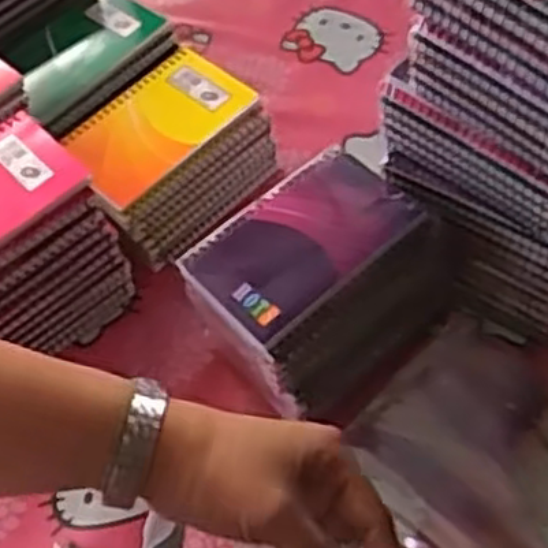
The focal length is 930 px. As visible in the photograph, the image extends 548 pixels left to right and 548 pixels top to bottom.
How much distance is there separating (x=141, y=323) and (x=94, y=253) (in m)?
0.085

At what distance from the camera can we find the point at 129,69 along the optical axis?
0.727 metres

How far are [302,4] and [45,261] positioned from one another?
382 millimetres

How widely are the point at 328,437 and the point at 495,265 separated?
0.703 ft

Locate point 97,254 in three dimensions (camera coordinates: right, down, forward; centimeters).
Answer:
(-11.6, -1.3, 62.8)

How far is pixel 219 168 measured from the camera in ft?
2.232

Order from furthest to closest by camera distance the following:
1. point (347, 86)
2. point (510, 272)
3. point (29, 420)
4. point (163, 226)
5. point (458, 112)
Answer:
point (347, 86), point (163, 226), point (510, 272), point (458, 112), point (29, 420)

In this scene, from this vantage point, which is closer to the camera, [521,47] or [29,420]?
[29,420]

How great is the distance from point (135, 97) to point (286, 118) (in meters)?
0.132

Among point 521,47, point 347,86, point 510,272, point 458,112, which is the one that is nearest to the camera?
point 521,47

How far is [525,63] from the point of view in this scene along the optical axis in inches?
17.63

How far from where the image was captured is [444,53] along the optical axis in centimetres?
50.2

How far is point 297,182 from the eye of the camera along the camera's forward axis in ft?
1.921

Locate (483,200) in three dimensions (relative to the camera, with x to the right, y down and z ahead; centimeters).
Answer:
(12.8, -4.5, 56.0)

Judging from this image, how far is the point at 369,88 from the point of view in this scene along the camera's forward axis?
0.770m

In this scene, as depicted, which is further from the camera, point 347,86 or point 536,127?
point 347,86

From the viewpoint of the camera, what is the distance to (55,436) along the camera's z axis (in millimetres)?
405

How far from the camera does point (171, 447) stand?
41.7 centimetres

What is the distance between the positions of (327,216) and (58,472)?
235mm

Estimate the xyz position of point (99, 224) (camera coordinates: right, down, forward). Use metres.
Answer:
(-0.112, -0.032, 0.613)

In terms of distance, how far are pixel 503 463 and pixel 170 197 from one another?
288 mm

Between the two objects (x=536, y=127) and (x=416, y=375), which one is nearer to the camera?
(x=536, y=127)

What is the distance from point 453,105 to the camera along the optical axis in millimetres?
524
